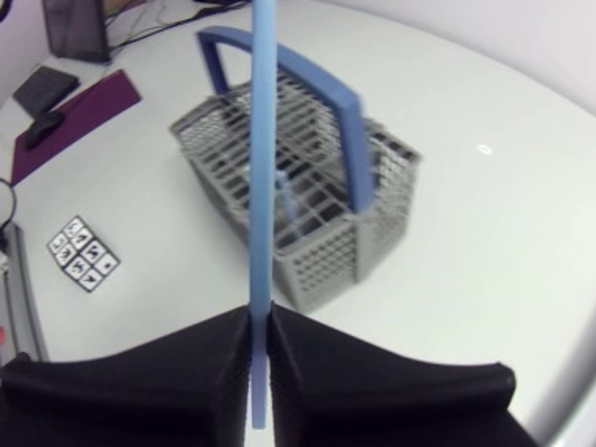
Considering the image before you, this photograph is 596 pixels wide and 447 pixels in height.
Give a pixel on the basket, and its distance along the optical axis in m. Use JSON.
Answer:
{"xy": [302, 191], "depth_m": 0.281}

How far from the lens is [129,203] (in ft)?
1.536

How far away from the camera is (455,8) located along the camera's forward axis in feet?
1.868

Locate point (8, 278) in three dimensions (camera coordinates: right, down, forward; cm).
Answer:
(-40.0, 8.0, 37.1)

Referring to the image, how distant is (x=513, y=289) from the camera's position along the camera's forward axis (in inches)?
12.43

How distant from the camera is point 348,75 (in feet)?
1.893

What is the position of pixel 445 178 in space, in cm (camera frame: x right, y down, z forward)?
(18.3, -5.4, 41.3)

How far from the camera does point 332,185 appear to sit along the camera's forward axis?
0.888 ft

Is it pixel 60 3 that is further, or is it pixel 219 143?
pixel 60 3

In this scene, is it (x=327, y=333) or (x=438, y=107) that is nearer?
(x=327, y=333)

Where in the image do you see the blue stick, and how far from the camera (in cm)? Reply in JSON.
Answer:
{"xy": [266, 143], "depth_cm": 8.2}

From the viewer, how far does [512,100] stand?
48.9 cm

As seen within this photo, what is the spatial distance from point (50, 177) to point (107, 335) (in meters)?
0.390

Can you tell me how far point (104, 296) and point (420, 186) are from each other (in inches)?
16.00

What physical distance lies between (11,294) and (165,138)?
1.140 ft

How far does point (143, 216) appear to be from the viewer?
1.477 feet

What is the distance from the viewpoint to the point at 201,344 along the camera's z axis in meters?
0.065

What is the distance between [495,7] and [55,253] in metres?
0.809

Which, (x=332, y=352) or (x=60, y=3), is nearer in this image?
(x=332, y=352)
